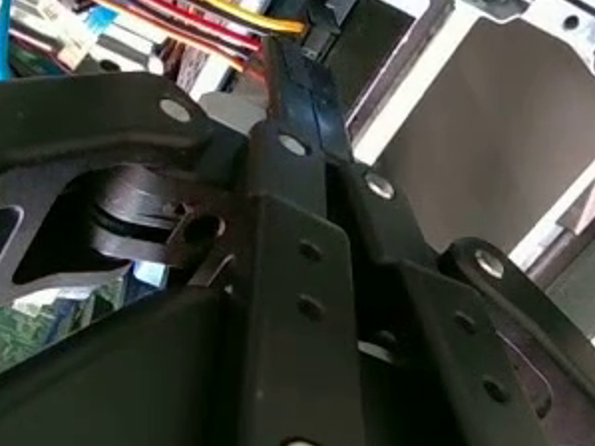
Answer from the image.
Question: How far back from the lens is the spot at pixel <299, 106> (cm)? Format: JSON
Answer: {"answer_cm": 14.1}

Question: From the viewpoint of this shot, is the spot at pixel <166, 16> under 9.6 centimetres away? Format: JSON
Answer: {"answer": false}

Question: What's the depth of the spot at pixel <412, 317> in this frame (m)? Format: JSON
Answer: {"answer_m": 0.100}

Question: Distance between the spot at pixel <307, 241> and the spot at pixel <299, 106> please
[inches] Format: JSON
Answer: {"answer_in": 1.9}

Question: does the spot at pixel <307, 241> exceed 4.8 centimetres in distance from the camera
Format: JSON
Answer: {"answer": true}

